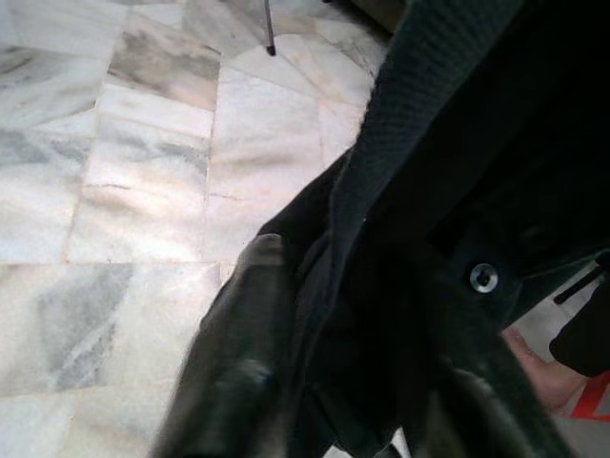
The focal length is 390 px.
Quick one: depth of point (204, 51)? 126.4 cm
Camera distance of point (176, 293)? 80.8 cm
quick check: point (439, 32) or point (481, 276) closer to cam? Point (439, 32)
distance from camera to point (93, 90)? 104.2 cm
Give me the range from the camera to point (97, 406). 67.2 cm
